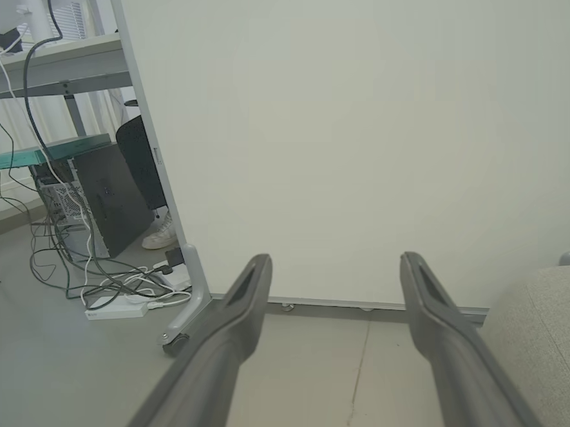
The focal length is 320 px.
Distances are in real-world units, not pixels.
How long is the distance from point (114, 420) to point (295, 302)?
44.9 centimetres

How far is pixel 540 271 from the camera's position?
0.40m

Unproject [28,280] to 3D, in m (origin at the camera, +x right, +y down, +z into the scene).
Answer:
(-1.007, 0.265, 1.369)

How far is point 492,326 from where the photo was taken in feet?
1.35

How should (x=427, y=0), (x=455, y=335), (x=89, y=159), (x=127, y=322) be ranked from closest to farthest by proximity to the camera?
(x=455, y=335) < (x=427, y=0) < (x=127, y=322) < (x=89, y=159)

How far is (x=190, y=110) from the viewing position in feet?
2.40

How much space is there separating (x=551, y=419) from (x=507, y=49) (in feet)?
1.83

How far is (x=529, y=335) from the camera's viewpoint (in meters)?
0.32

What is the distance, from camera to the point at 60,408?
2.420 feet

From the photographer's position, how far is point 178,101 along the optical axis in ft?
2.40

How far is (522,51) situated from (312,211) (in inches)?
20.23

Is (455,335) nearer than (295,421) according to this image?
Yes

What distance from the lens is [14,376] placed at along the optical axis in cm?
85.5

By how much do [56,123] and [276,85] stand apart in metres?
2.10

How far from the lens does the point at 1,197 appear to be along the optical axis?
205.2 centimetres

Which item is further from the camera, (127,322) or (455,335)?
(127,322)

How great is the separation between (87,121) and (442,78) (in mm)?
1960

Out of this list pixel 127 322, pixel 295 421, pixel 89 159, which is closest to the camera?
pixel 295 421

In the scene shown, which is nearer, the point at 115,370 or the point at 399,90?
the point at 399,90

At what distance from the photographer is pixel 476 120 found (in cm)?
55.6

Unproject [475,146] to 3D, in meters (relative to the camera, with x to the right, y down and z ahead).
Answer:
(0.370, -0.132, 0.574)

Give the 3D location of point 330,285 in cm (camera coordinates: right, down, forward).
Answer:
(11.5, 18.4, 80.6)

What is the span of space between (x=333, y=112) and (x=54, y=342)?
0.99 meters
